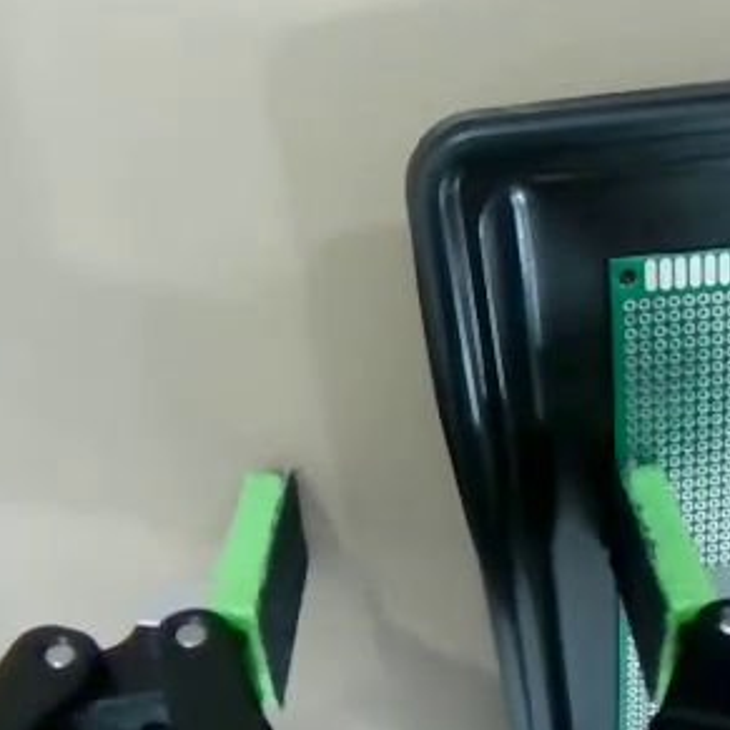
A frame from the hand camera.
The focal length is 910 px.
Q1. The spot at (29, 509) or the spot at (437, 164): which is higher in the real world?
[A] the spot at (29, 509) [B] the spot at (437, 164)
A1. B

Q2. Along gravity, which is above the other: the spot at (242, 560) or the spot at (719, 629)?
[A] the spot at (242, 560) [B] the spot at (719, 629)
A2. B

